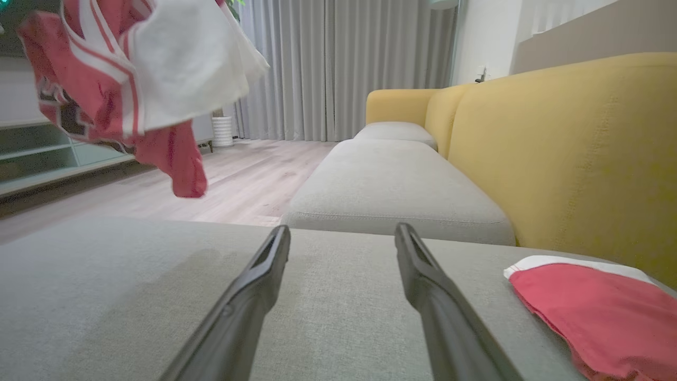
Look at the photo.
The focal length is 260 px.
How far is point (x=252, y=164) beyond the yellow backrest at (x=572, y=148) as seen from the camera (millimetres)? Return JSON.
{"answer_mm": 1980}
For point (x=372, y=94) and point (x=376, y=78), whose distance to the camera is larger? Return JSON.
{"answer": "point (x=376, y=78)"}
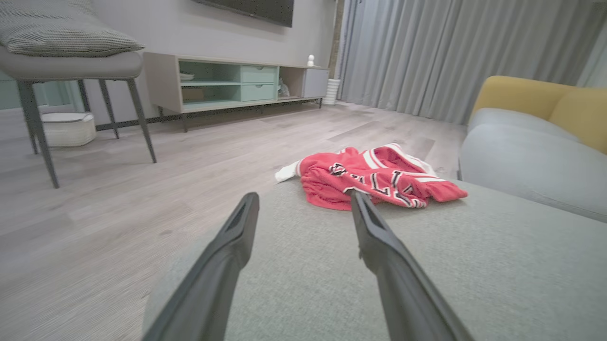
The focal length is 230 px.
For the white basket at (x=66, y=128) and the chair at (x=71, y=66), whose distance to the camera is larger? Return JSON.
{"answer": "white basket"}
